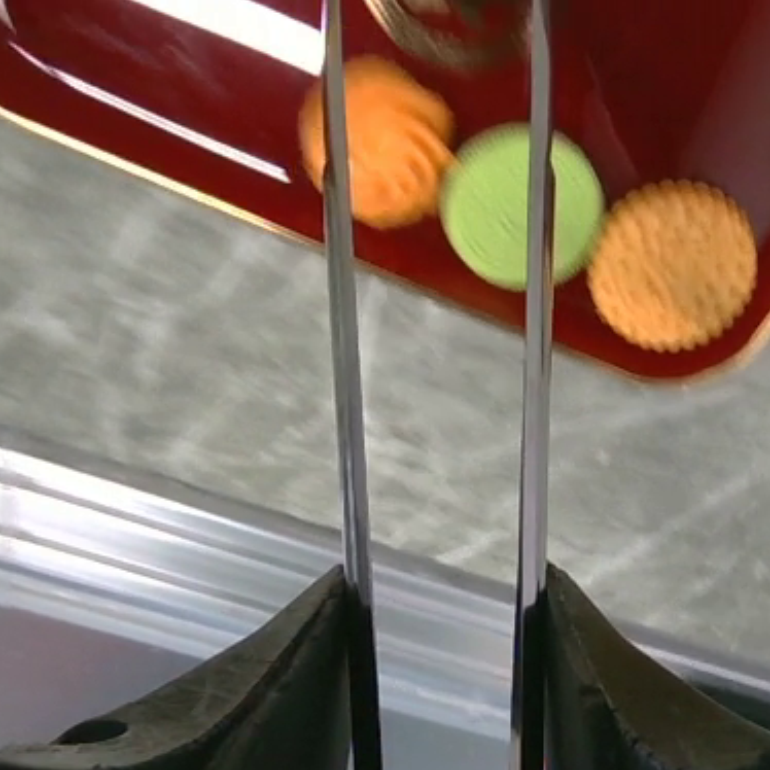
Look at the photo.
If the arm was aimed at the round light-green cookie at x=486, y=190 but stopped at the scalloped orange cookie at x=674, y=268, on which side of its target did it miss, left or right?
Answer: right
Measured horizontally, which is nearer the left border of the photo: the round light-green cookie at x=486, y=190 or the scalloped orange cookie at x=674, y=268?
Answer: the round light-green cookie
